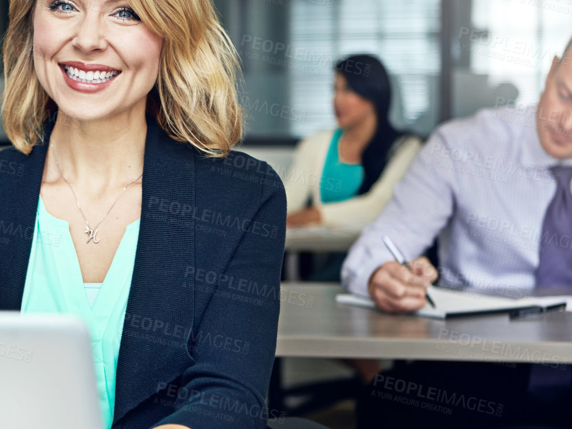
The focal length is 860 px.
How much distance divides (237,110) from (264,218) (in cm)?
24

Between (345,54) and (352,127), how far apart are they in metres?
1.35

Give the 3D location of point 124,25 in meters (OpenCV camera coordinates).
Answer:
(-0.24, -0.28, 1.25)

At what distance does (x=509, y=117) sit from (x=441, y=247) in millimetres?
404

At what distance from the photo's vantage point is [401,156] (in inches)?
157

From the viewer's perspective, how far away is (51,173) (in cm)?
135

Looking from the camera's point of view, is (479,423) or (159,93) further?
(479,423)

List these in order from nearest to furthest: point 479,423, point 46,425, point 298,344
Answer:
point 46,425 → point 298,344 → point 479,423

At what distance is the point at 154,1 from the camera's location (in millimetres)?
1224

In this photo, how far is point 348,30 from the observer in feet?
17.3

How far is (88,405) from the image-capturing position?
22.0 inches

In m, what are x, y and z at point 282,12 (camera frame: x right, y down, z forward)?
(-0.02, -1.26, 5.36)

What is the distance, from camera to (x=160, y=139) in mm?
1336

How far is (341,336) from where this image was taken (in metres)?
1.63

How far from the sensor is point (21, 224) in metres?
1.22

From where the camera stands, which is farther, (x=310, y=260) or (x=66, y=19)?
(x=310, y=260)

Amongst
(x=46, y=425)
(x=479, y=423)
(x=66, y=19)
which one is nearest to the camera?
(x=46, y=425)

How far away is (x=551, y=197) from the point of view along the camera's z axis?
2.22 m

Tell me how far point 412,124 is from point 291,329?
365 cm

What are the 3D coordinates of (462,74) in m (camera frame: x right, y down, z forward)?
(1.03, -0.82, 5.11)

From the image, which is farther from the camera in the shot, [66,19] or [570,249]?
[570,249]

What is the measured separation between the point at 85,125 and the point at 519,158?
133 centimetres

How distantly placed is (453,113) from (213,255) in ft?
13.5
